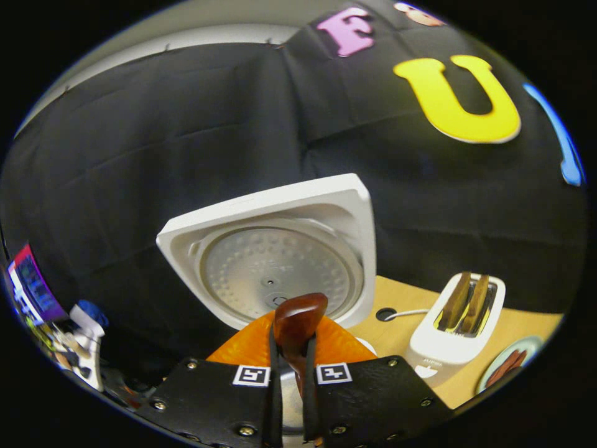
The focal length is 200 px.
Is it the case that the spot at pixel (302, 119) lies farther from the camera than the spot at pixel (333, 373)?

Yes.

Is it the case that the spot at pixel (136, 226) lies farther from the camera than the spot at pixel (300, 363)?

Yes.

How far does the spot at pixel (367, 137) lie from the point of view of this shot? I need it in mm. A rough figure will do.

524 millimeters.

Depth to the spot at pixel (395, 173), please. I need it in mm. A rough figure will do.

510 millimeters.

Along the viewing direction, how far away is the spot at pixel (401, 242)? I need it in mm. A rough figure will do.

561 millimeters.

In three-dimensional space, how far apart are the spot at pixel (333, 373) and the spot at pixel (367, 137)? I need it in mm. A rough figure will do.

621 millimeters.

